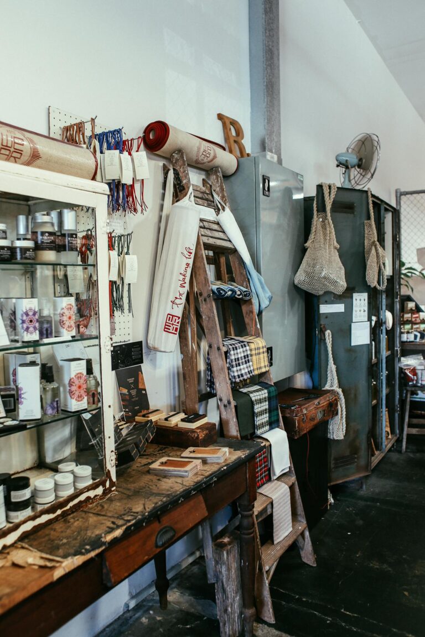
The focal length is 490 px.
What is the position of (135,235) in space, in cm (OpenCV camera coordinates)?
(-35, -38, 221)

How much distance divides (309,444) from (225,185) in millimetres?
1615

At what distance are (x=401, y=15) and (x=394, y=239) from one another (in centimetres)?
211

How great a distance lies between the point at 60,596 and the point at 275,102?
9.82 ft

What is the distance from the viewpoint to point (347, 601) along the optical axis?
2273mm

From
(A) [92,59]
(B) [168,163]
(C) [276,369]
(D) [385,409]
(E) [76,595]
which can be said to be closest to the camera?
(E) [76,595]

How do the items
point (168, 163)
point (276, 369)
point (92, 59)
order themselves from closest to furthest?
point (92, 59) → point (168, 163) → point (276, 369)

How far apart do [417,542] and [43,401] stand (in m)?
2.40

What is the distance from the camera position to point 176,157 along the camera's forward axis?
231cm

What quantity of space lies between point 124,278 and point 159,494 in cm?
91

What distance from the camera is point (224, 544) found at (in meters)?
1.97

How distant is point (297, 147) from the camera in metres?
3.68

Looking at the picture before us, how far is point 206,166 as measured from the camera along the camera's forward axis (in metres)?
2.56

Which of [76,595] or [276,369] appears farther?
[276,369]

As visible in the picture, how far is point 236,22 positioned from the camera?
2.98 m

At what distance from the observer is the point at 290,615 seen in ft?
7.16

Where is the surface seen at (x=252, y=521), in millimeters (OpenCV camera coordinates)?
(162, 833, 1997)

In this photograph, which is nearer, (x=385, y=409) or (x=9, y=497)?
(x=9, y=497)

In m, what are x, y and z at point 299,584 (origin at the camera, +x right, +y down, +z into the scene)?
(0.43, 1.32, 2.42)

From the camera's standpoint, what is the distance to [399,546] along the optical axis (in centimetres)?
277

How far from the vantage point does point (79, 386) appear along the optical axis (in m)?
1.52

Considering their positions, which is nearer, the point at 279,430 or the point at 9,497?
the point at 9,497

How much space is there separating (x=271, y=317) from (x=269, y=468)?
0.88 meters
